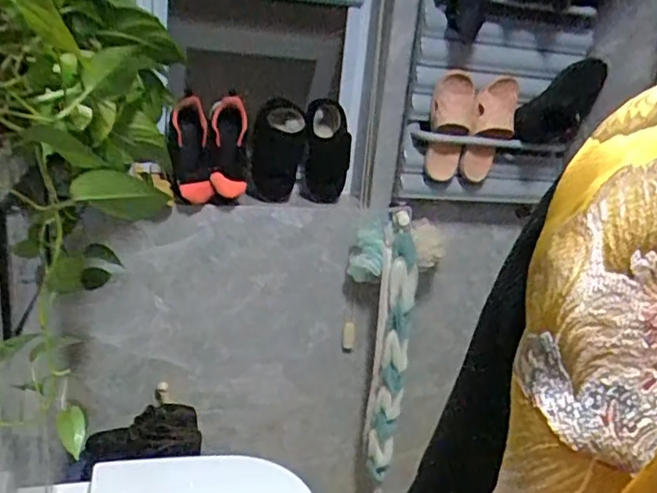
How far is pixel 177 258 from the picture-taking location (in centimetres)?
148.4

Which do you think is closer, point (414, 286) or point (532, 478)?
point (532, 478)

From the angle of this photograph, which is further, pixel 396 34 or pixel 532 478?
pixel 396 34

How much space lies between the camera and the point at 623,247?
196mm

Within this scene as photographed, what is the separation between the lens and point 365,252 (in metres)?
1.517

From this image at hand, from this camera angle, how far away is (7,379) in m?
0.775

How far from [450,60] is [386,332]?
0.678 metres

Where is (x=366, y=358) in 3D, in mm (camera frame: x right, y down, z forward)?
(104, 305, 1673)

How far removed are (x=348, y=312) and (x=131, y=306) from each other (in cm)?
53.4

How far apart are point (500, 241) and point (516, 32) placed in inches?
20.37

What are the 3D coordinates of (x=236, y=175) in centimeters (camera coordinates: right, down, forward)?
(-24.1, -18.7, 162.0)

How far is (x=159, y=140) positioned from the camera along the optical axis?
0.956m

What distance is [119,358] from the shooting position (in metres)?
1.502

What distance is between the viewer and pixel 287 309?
1.516 metres

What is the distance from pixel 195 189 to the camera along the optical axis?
140.9 cm

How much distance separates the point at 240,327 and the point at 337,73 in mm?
730

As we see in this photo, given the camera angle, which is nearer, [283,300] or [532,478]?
[532,478]

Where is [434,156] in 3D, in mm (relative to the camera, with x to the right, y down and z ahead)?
(254, -215, 1472)

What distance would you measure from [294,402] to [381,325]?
1.067ft

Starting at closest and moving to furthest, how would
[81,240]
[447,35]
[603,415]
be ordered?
[603,415] → [81,240] → [447,35]

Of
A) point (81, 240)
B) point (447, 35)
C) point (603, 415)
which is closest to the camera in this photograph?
point (603, 415)

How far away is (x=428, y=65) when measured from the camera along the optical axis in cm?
144.2

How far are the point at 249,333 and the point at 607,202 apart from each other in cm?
145.9
